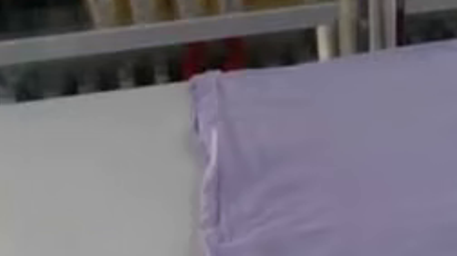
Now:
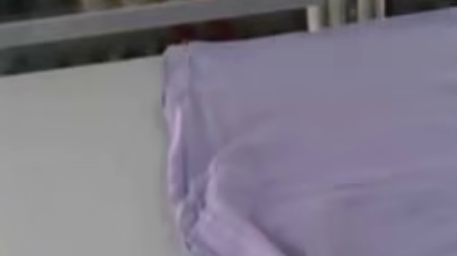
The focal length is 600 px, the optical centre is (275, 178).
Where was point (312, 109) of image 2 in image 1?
[329, 140]
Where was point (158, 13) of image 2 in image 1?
[169, 31]
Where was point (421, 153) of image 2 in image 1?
[441, 188]
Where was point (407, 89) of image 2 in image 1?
[424, 120]
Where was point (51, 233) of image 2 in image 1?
out of view
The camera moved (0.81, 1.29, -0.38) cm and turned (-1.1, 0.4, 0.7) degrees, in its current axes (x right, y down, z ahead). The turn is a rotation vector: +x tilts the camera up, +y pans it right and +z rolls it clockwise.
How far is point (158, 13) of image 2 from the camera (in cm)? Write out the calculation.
Same point in image 1: (169, 31)
Lens distortion: small
Without the rotation = (169, 31) rotated by (1.1, -0.4, -0.7) degrees = (162, 20)
Shift in y = 20 - 13 = 7 px, too small to triangulate
Estimated depth ≈ 101.1 cm
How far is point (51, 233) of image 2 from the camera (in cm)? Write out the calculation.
Same point in image 1: out of view, so can't triangulate
Estimated depth ≈ 31.1 cm
